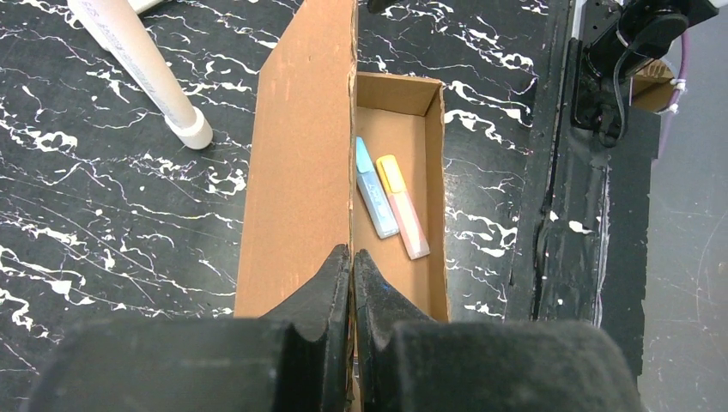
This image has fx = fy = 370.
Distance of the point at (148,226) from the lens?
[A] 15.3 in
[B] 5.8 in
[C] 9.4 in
[A]
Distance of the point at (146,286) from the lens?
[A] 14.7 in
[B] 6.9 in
[A]
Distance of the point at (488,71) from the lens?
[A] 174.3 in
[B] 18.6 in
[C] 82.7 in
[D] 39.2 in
[B]
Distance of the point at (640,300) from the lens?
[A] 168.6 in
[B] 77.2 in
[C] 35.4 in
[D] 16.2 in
[D]
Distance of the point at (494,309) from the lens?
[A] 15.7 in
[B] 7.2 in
[A]
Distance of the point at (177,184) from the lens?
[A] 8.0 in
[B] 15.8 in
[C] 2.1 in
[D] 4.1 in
[B]
